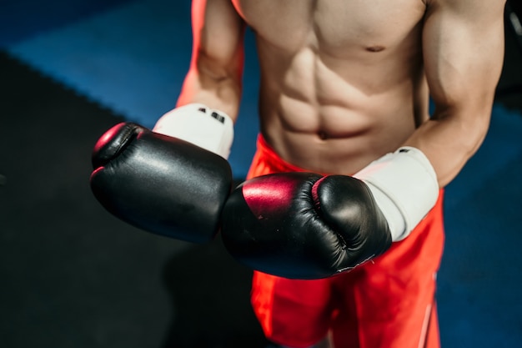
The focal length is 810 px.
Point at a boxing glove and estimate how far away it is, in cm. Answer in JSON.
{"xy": [327, 216], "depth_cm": 102.1}
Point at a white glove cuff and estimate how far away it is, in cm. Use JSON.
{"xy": [402, 188], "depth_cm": 110.9}
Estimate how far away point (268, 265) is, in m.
1.065
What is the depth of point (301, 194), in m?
1.047
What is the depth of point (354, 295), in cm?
135.9
